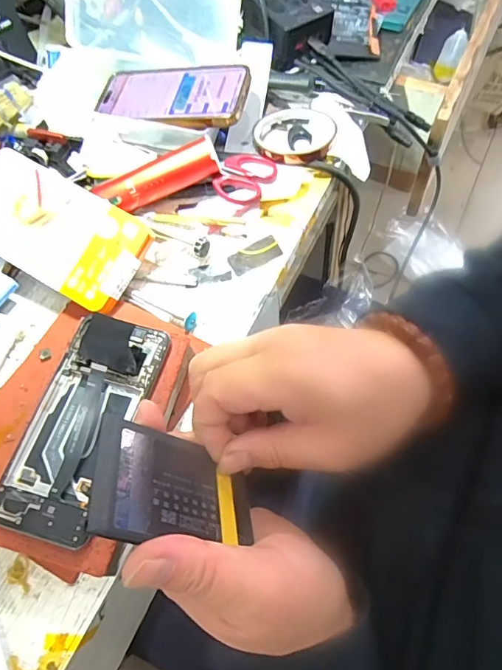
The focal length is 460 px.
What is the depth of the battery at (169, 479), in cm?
22.5
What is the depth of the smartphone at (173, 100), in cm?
47.4
